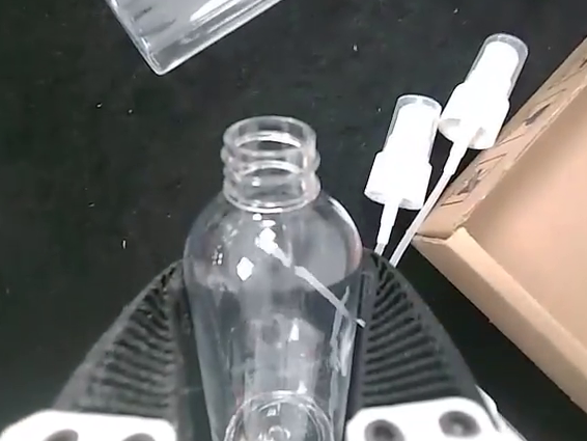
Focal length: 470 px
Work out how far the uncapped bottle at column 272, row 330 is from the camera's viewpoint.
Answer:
11.0 centimeters
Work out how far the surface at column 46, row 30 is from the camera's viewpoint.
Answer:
18.8 centimeters
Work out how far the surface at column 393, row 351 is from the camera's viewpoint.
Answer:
9.5 centimeters
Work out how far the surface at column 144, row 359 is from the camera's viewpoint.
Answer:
9.4 centimeters
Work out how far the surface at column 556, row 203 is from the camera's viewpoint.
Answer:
19.0 centimeters
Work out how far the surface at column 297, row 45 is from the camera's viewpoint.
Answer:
19.0 centimeters
